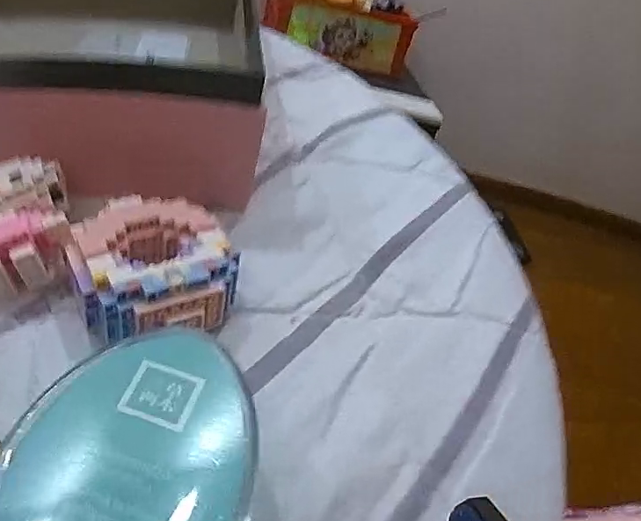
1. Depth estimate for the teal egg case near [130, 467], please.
In this image, the depth of the teal egg case near [130, 467] is roughly 0.10 m.
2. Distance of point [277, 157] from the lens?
From the lens, point [277, 157] is about 0.25 m away.
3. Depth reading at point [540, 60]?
Point [540, 60] lies at roughly 1.49 m from the camera.
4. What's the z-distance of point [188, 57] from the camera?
The range from the camera to point [188, 57] is 0.24 m.
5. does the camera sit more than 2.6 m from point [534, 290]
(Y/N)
N
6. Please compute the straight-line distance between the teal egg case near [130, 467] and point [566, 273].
Measured point to point, the teal egg case near [130, 467] and point [566, 273] are 1.74 m apart.
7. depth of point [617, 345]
Measured from the camera, point [617, 345] is 1.46 m away.
